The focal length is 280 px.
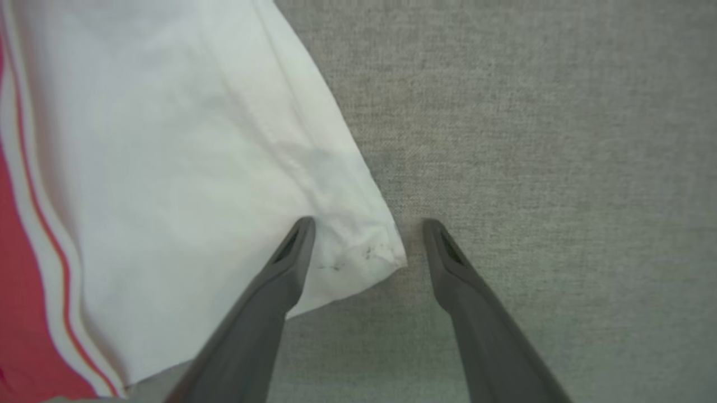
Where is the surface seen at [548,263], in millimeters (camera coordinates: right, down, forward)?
(70, 23, 99)

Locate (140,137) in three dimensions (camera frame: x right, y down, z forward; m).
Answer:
(-0.072, -0.021, 0.089)

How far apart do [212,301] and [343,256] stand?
52mm

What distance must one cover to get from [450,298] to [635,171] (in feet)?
0.28

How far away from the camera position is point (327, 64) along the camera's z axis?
0.279 ft

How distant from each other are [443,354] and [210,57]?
132 millimetres

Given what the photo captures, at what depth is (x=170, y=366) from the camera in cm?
10.6

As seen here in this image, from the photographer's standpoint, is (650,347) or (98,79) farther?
(650,347)

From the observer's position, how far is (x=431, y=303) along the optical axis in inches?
4.03

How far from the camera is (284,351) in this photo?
0.11 meters

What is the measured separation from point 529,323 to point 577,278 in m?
0.03

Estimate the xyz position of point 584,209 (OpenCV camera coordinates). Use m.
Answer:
(0.081, 0.003, 0.096)

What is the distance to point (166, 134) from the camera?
89 millimetres

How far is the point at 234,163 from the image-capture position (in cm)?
9.1

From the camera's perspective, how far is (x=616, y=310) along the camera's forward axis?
0.10m

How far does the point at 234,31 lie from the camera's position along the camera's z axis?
8.1 centimetres

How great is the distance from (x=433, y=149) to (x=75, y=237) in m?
0.13

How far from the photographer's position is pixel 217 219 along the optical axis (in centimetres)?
9.4

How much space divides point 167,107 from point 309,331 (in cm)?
9.2

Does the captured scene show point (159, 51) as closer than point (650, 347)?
Yes
